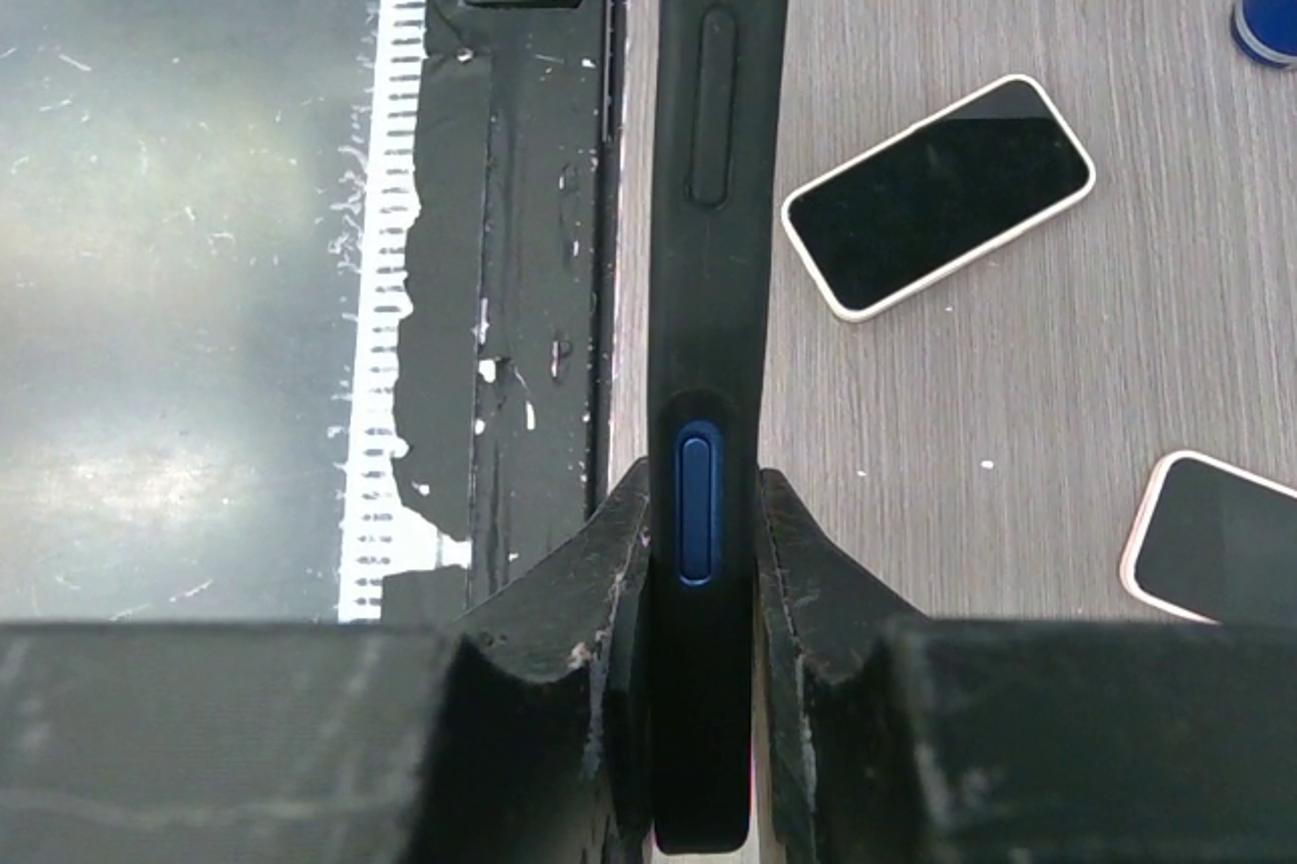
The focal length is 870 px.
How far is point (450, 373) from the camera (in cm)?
45.7
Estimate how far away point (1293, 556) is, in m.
0.41
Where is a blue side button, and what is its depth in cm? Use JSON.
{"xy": [699, 440], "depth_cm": 9.3}
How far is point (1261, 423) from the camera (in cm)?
42.6
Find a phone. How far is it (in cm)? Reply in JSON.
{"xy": [985, 170], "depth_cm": 44.5}
